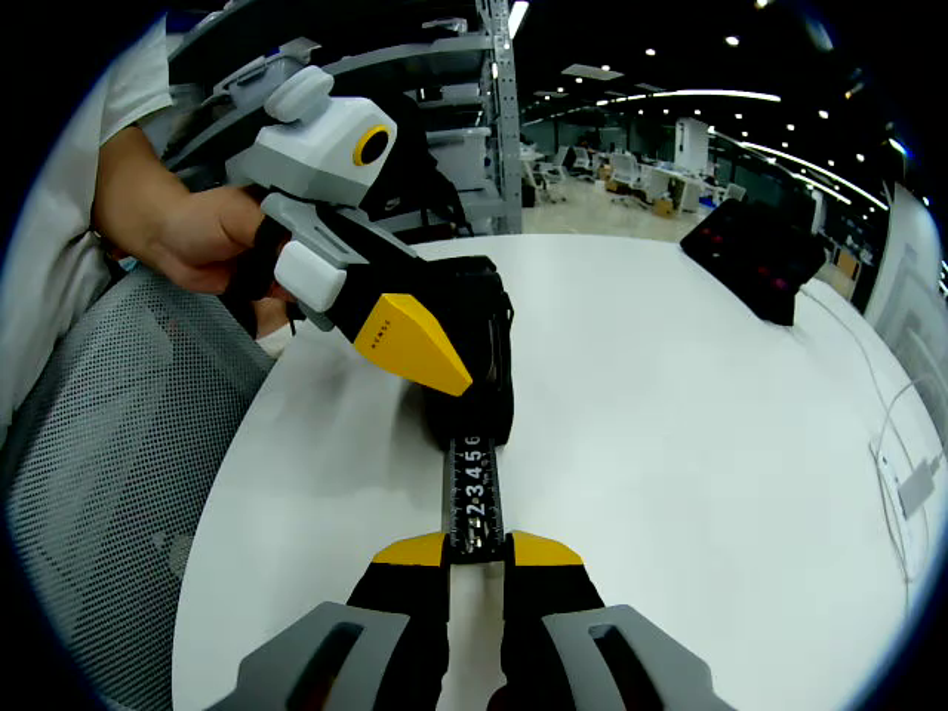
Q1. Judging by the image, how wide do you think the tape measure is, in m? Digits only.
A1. 0.022

